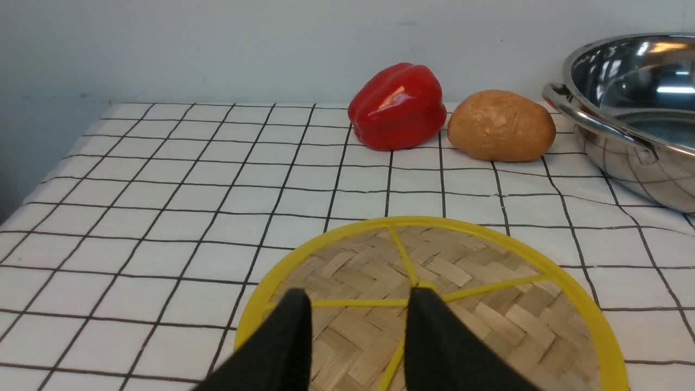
Need depth of pixel <119, 373> from the camera. A rough figure will do.
29 centimetres
Estimate the distance between the camera and pixel <396, 31>. A rough figure will do.
55 centimetres
How far away from the viewer does pixel <174, 226> sit? A rough figure will do.
41 centimetres
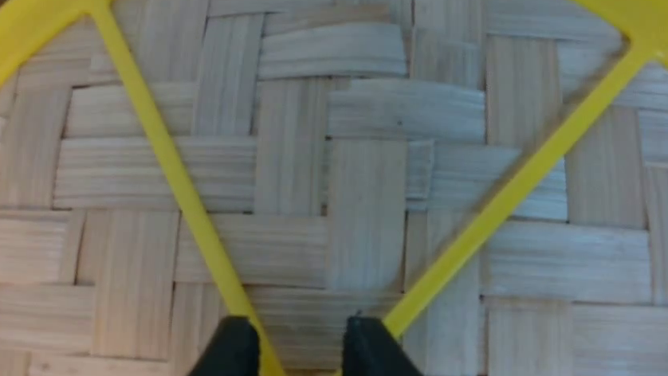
Need depth of pixel <223, 253> from the camera. A rough figure will do.
14 centimetres
Estimate the distance between the camera and pixel <257, 370>. A rough figure will do.
10 centimetres
How far away from the viewer does pixel <184, 31> sit? A rough figure will do.
15 centimetres
